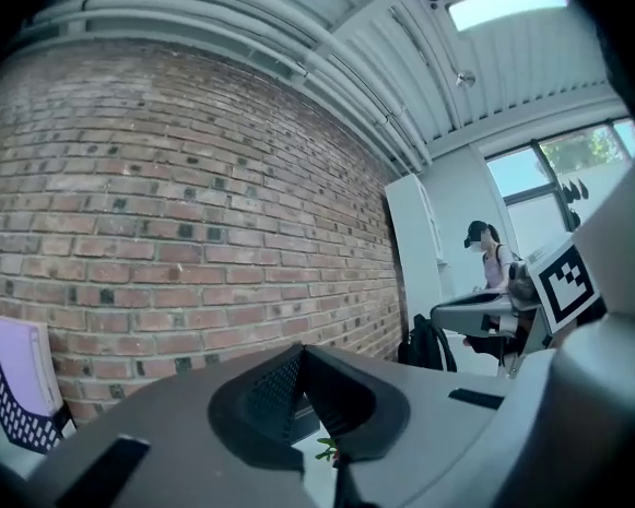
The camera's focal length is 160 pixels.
For this image, determine the depth of point [449, 316]. Tell me briefly.
By my estimate, point [449, 316] is 16.4 cm from the camera.
For this image, determine the depth of point [267, 193]. Tell me briefly.
By my estimate, point [267, 193] is 57.7 cm from the camera.
For this image, determine the depth of point [459, 257]. Tell me briefly.
By my estimate, point [459, 257] is 170.2 cm from the camera.
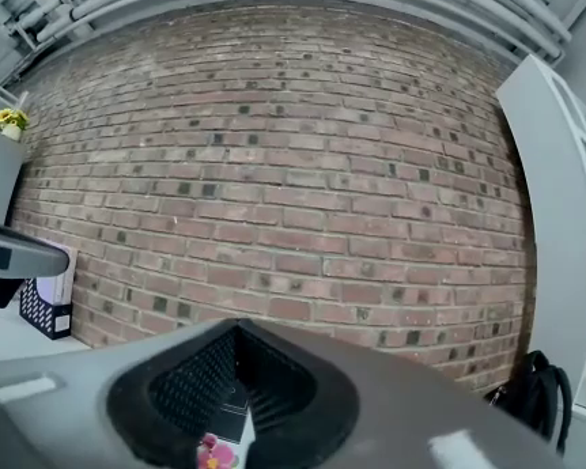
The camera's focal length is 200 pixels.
For this image, determine the depth of point [97, 143]. Tell me briefly.
By my estimate, point [97, 143] is 53.1 cm from the camera.
For this image, determine the depth of point [125, 252]. Tell me briefly.
By my estimate, point [125, 252] is 49.6 cm from the camera.
For this image, determine the depth of point [267, 374]. Tell me briefly.
By my estimate, point [267, 374] is 8.4 cm from the camera.
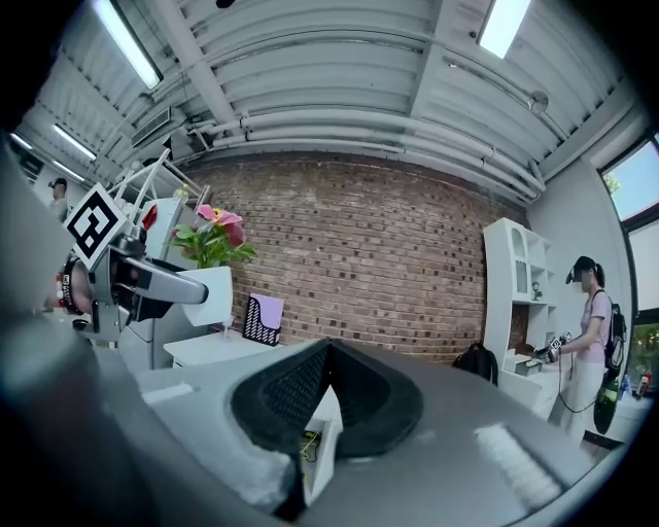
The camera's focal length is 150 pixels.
For this image, determine the depth of point [365, 220]. Tell me briefly.
By my estimate, point [365, 220] is 120.7 cm from the camera.
For this image, determine the depth of point [360, 157]. Tell me briefly.
By my estimate, point [360, 157] is 137.0 cm from the camera.
For this image, determine the depth of point [273, 241]. Tell me briefly.
By my estimate, point [273, 241] is 120.6 cm from the camera.
